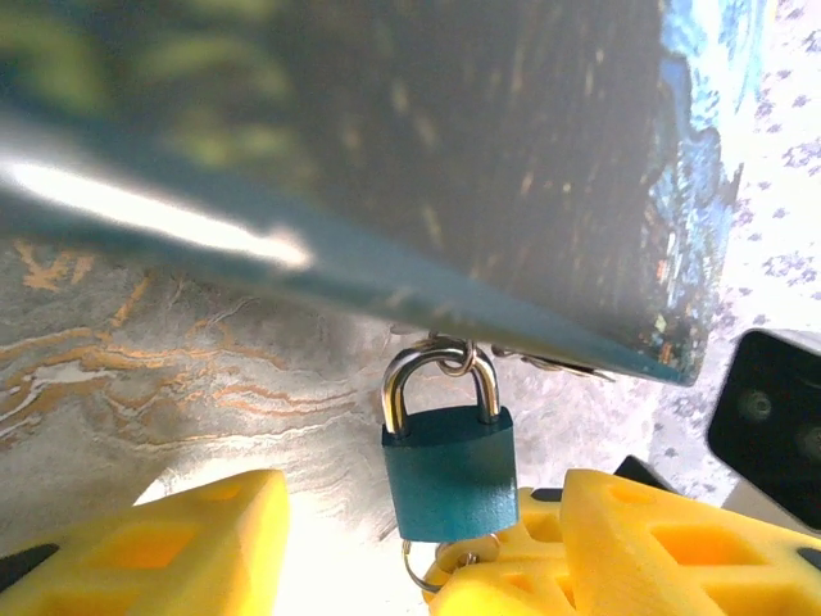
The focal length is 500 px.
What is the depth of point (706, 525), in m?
0.069
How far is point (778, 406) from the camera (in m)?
0.118
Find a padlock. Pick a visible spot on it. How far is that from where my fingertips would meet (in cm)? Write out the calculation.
Where the fingertips would meet: pixel (418, 494), depth ≈ 9.3 cm
Padlock: pixel (449, 456), depth ≈ 8.7 cm
Forward = object depth − fingertip depth = 8.7 − 9.3 = -0.6 cm
Right of the fingertips ≈ 0.5 cm
Down from the fingertips ≈ -0.9 cm
Distance = √(forward² + right² + down²) = √((-0.6)² + 0.5² + (-0.9)²) = 1.2 cm
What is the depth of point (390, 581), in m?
0.169
